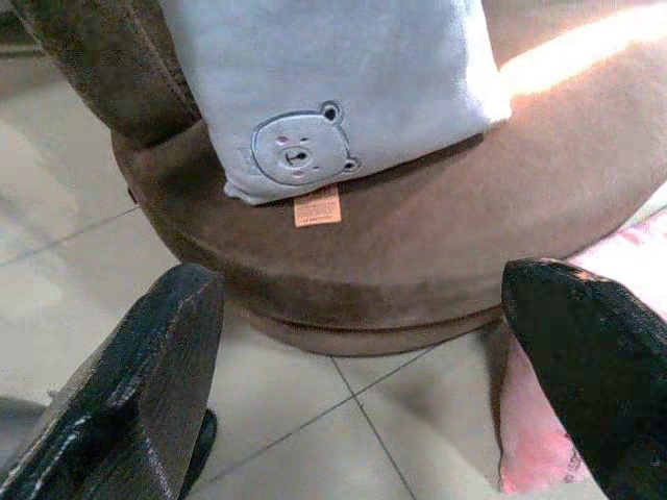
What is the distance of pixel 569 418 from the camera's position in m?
0.081

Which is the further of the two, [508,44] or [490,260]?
[508,44]

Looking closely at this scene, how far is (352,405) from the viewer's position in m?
0.677

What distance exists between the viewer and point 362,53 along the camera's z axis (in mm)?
294

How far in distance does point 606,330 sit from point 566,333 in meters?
0.011

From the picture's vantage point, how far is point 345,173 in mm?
368

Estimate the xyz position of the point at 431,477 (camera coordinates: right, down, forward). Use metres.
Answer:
(0.149, 0.338, 0.622)

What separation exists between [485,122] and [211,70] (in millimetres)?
241

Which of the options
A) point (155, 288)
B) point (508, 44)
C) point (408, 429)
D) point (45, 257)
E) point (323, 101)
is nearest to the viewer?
point (155, 288)

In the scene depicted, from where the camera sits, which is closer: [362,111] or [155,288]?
[155,288]

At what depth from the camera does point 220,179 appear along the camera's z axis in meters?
0.415

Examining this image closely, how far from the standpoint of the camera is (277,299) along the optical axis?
0.427 metres

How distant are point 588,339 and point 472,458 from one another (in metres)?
0.657

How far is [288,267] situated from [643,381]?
0.337 m

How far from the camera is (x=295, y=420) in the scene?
0.667 meters

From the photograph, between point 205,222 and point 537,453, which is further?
point 537,453

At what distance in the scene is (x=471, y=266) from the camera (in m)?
0.399

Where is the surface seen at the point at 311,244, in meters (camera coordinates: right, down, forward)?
(-0.018, -0.003, 0.384)

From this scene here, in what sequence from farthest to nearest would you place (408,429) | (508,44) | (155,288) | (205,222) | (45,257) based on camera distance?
(45,257) → (408,429) → (508,44) → (205,222) → (155,288)

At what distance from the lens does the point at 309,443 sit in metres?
0.649

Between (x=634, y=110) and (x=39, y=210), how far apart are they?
102.3cm

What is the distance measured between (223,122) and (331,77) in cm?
9.2

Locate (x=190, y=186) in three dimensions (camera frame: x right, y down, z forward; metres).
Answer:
(-0.141, -0.061, 0.426)
